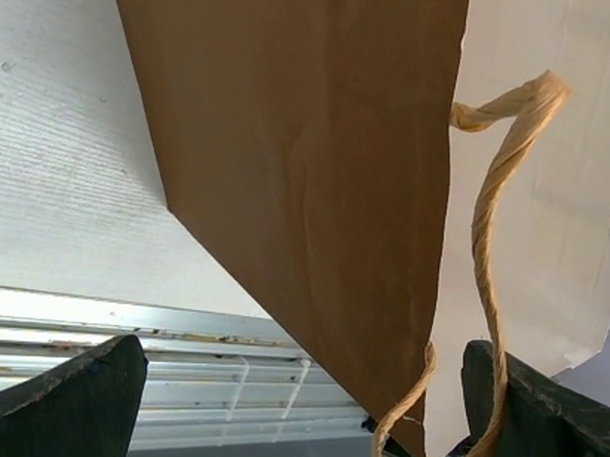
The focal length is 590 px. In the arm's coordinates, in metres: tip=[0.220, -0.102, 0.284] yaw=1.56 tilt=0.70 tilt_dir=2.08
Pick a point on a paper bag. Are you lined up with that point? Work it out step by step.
Paper bag: pixel (303, 146)
Going straight down, the gripper lands at: (41, 113)
Gap right in the picture: about 0.052 m
Gap up in the picture: about 0.024 m (as if seen from straight overhead; perspective puts the point's pixel below the landing spot)
Picture right, in the arm's axes = (cos(yaw), sin(yaw)) = (cos(1.56), sin(1.56)) = (0.011, 1.000)
Picture up, in the arm's axes = (-sin(yaw), cos(yaw)) = (-1.000, 0.011)
Move = gap right * picture right + gap up * picture up = 0.052 * (0.011, 1.000) + 0.024 * (-1.000, 0.011) = (-0.023, 0.052) m
Goal = tip + move = (0.220, -0.102) + (-0.023, 0.052) = (0.197, -0.050) m
Length of the move = sqrt((-0.023)^2 + 0.052^2) = 0.057 m
Lined up (within 0.02 m)? 0.057 >= 0.02, so no
